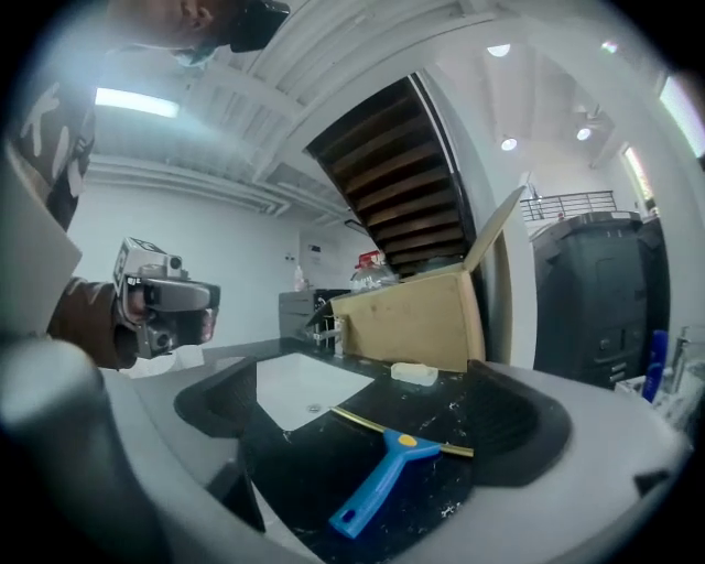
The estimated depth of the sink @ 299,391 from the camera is 15.5 in.
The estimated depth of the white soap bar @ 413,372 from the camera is 15.7 in.
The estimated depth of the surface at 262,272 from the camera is 101.8 in.
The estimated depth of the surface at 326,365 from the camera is 22.6 in.
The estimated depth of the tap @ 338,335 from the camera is 24.9 in.
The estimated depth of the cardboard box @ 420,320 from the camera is 18.4 in.
